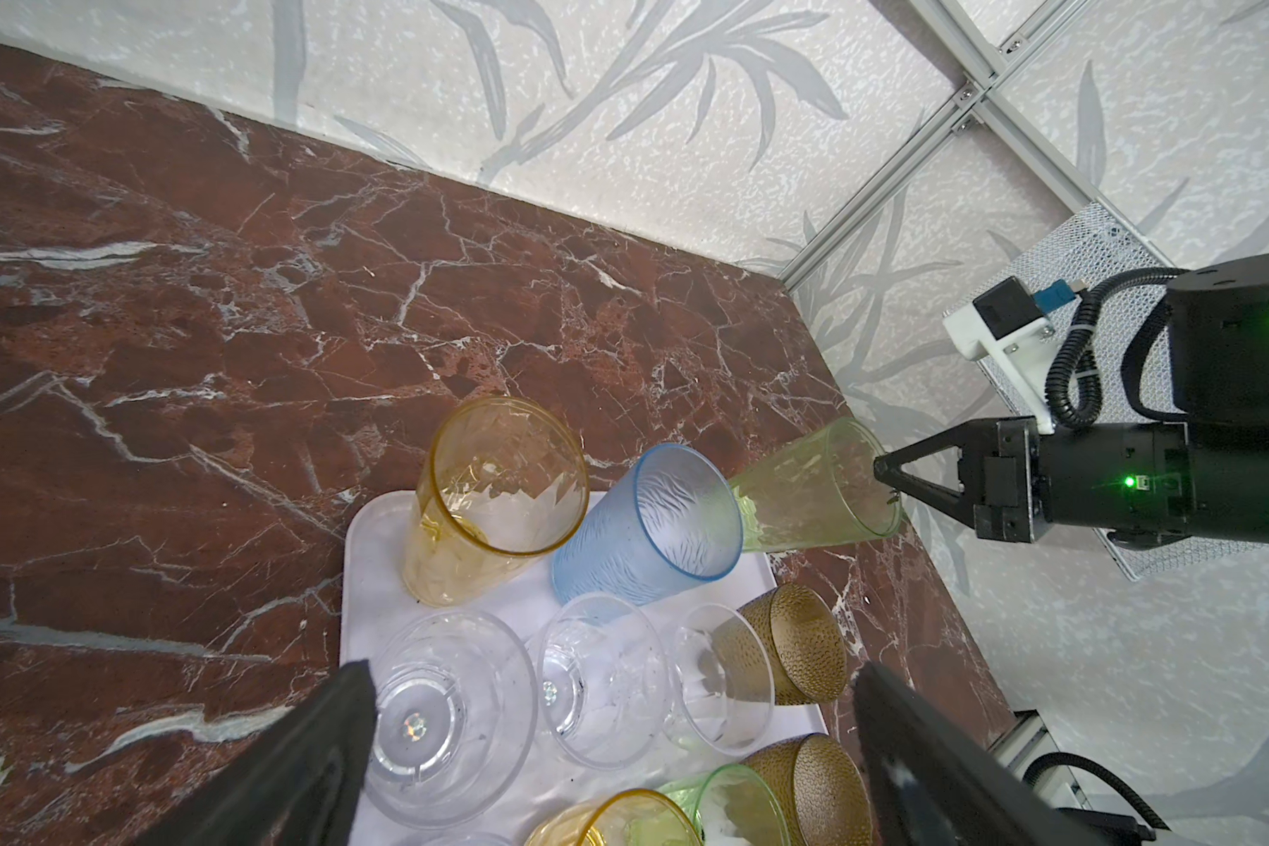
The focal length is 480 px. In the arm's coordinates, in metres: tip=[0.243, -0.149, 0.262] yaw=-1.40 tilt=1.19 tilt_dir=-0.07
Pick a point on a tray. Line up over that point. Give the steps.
Tray: pixel (379, 609)
Spot straight below the gripper: (382, 776)
Gap right in the image ≈ -0.025 m
Gap up in the image ≈ 0.081 m
Image right, in the arm's axes = (cos(yaw), sin(yaw)) = (cos(-1.40), sin(-1.40)) = (0.170, -0.985)
Image up, in the arm's axes = (-sin(yaw), cos(yaw)) = (0.985, 0.170)
Move = gap right · image right + gap up · image up = -0.025 · (0.170, -0.985) + 0.081 · (0.985, 0.170) = (0.076, 0.038) m
Target = tip + move = (0.243, -0.149) + (0.076, 0.038) = (0.319, -0.111) m
Length of the move = √(0.076² + 0.038²) = 0.085 m
Already lined up (within 0.02 m)? 0.085 ≥ 0.02, so no
